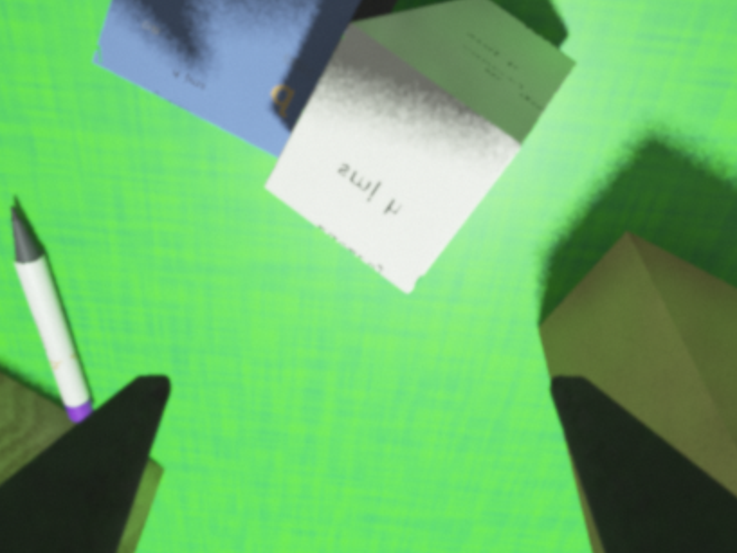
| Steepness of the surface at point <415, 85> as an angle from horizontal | 20 degrees |
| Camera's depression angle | 55 degrees |
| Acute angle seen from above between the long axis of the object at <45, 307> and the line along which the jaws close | 90 degrees |
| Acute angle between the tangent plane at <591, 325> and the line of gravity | 0 degrees |
